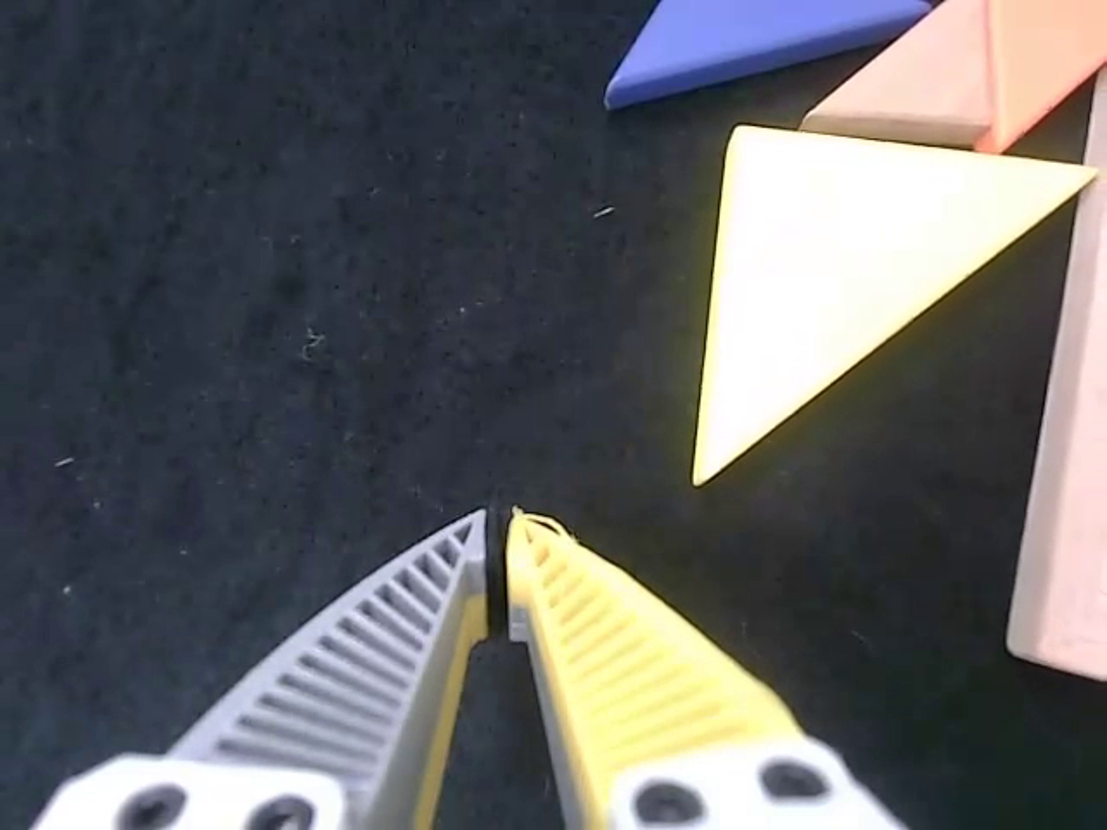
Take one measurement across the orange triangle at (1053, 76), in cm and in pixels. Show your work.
Actual size ≈ 1.9 cm
Endpoints: (991, 76), (1090, 76)
Apparent size = 1090 − 991 = 99 px
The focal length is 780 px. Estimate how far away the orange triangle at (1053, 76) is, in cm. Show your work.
Distance = focal length × actual size ÷ apparent size = 780 × 1.9 ÷ 99 = 15.0 cm
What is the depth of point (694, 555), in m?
0.14
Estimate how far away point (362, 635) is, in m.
0.10
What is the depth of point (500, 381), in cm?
14.5
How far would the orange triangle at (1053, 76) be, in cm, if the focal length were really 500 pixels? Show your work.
Distance = focal length × actual size ÷ apparent size = 500 × 1.9 ÷ 99 = 9.6 cm
